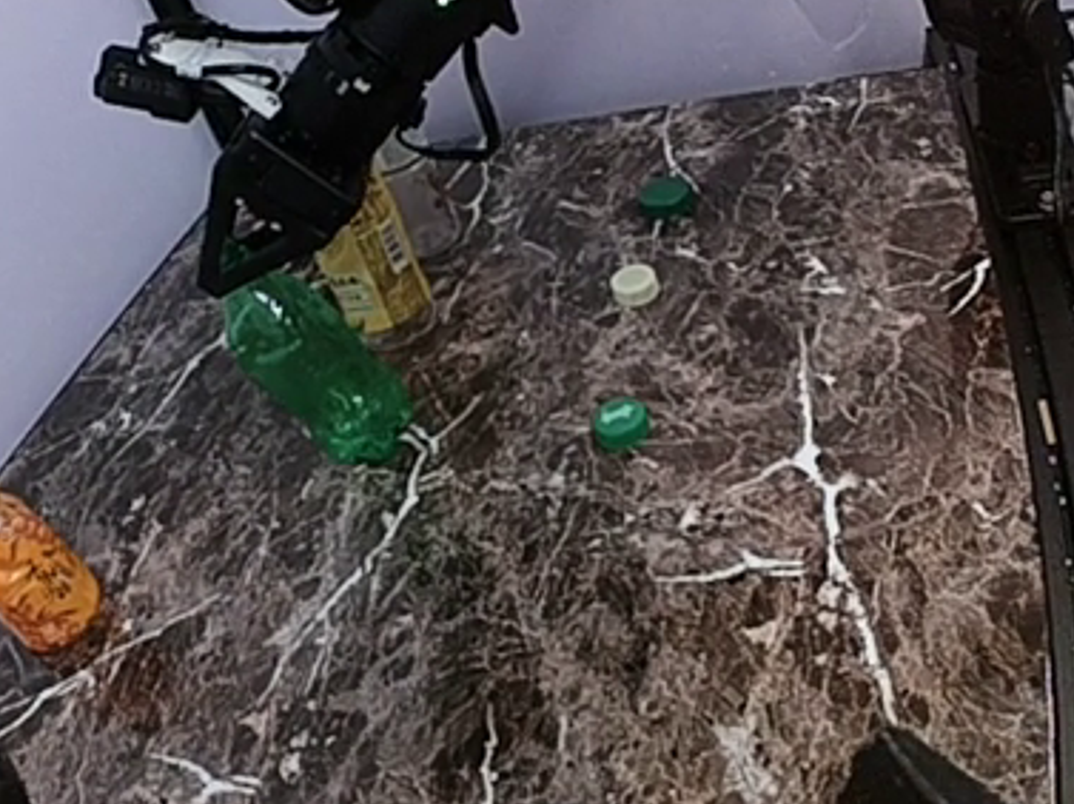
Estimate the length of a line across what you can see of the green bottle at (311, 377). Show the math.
Actual size ≈ 5.9 cm
Edges: (282, 407), (354, 335)
Size in the image = √((354 − 282)² + (407 − 335)²) = 102 px
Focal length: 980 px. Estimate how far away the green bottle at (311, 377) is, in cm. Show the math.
Depth = focal length × actual size ÷ size in the image = 980 × 5.9 ÷ 102 = 56.7 cm
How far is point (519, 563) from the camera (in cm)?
47.3
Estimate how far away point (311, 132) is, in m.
0.444
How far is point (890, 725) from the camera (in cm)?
32.7
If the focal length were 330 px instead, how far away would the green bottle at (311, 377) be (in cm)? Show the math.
Depth = focal length × actual size ÷ size in the image = 330 × 5.9 ÷ 102 = 19.1 cm
